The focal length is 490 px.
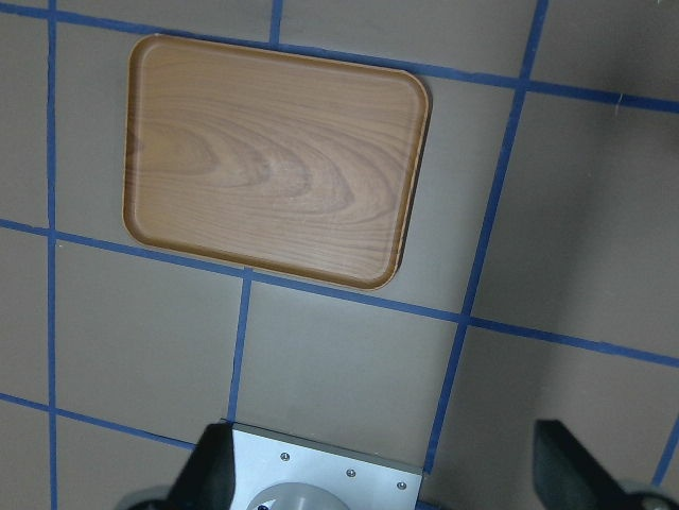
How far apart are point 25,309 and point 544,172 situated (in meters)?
0.619

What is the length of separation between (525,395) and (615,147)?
10.56 inches

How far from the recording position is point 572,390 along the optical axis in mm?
519

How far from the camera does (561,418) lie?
52.9cm

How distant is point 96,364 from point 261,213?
29.7 cm

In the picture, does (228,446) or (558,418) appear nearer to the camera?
(228,446)

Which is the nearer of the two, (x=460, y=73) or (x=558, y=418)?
(x=460, y=73)

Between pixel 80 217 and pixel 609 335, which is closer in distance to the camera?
pixel 609 335

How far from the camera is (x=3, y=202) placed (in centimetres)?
57.2

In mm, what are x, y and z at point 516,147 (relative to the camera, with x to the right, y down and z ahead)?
(164, -102, 468)

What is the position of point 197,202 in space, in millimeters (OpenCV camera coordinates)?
(-159, -56, 533)

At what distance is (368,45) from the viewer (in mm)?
467

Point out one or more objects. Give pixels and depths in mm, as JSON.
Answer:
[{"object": "tray", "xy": [271, 159], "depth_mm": 508}]

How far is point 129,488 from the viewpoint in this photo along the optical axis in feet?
2.127

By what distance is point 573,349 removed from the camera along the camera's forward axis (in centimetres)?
50.7

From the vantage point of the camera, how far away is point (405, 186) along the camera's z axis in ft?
1.617

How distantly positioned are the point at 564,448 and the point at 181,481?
96 millimetres

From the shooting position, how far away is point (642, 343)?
0.495 m
